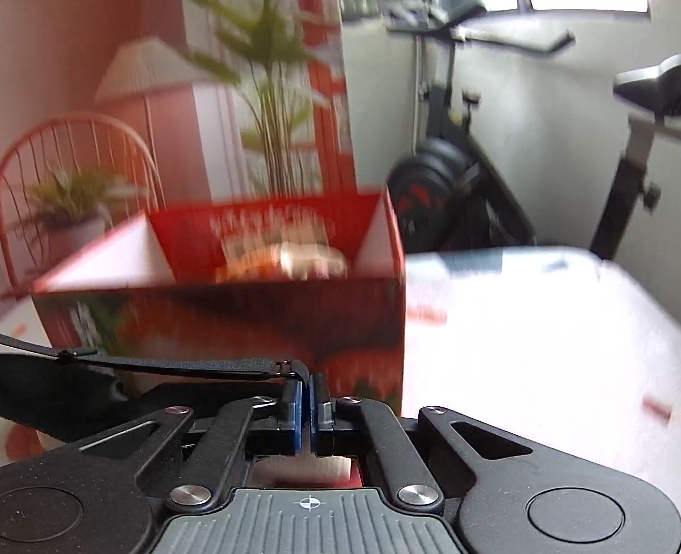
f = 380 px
- the surface at (423, 176)/the surface at (82, 446) farther from lens: surface at (423, 176)
- estimated 3D distance, the surface at (423, 176) to the surface at (338, 351) (metres): 0.985
- camera distance difference the surface at (473, 374) vs the surface at (338, 351) (metres): 0.080
- range to the surface at (347, 384) (metres): 0.257
- the surface at (445, 527) observed depth (metres): 0.047
- the surface at (86, 141) depth estimate (metres): 0.665
- estimated 3D distance, the surface at (347, 384) to the surface at (86, 141) (metres): 0.774
- est. distance the surface at (445, 527) to the surface at (473, 374) (metres): 0.302
